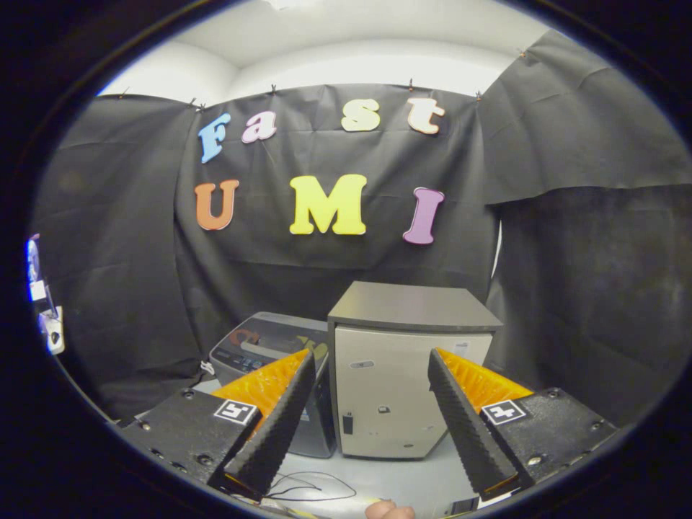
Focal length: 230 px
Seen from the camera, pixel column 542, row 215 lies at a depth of 58.4 cm.
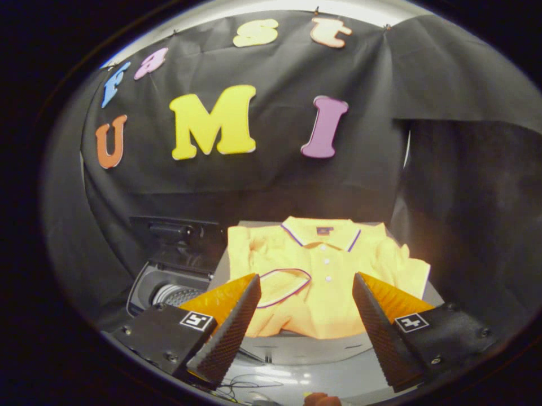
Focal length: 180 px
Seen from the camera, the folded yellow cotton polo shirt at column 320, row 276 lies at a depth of 25.7 cm.
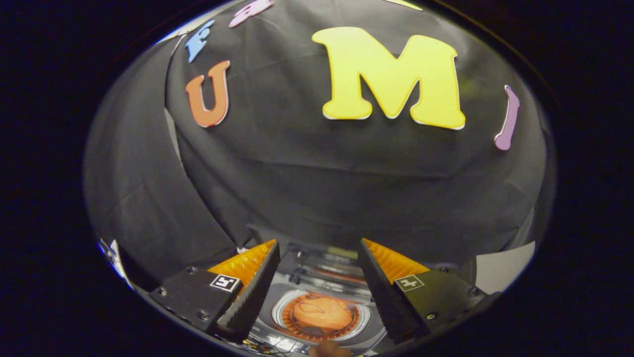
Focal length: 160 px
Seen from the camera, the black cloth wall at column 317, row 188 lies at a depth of 55.0 cm.
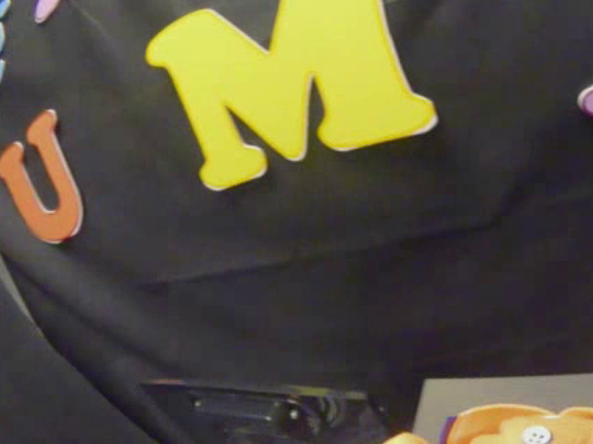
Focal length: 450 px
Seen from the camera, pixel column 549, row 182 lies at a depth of 49.3 cm.
